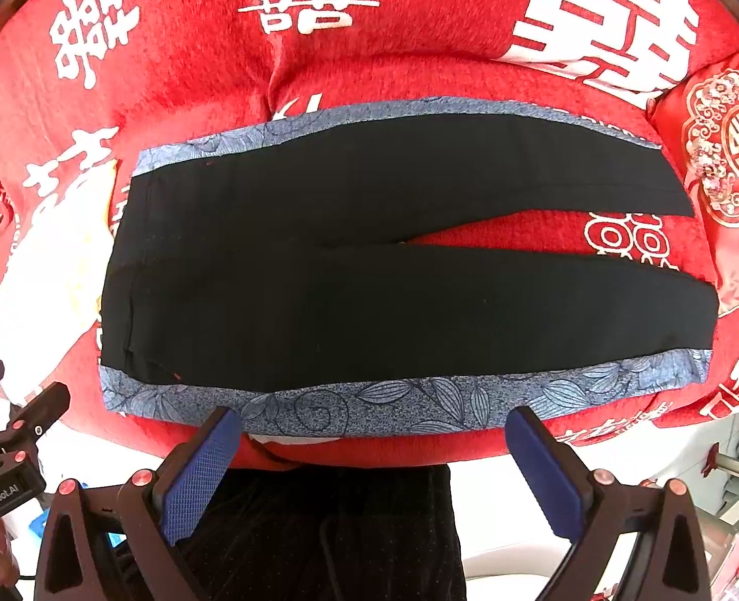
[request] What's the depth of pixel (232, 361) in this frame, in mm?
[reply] approximately 274 millimeters
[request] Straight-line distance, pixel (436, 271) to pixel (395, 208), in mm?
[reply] approximately 78 millimeters
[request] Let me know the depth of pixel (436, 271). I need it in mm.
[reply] approximately 281 millimeters
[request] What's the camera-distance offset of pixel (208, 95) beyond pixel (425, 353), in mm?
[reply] approximately 96 millimeters
